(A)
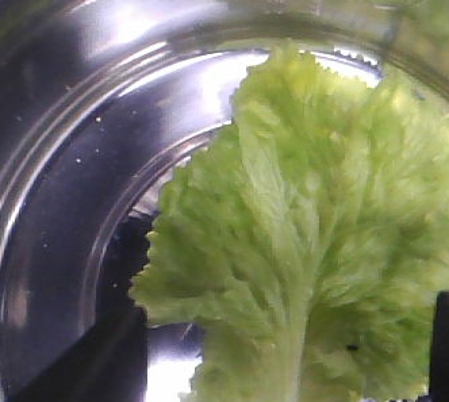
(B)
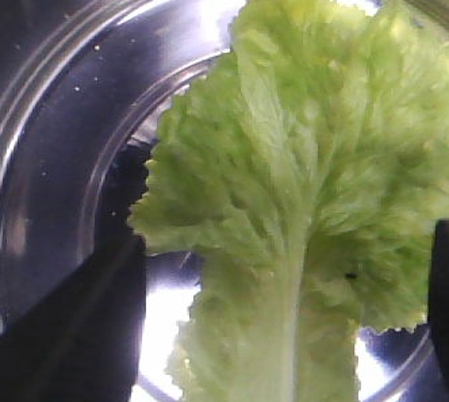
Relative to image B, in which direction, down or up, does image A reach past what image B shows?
Up

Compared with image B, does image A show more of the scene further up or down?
Up

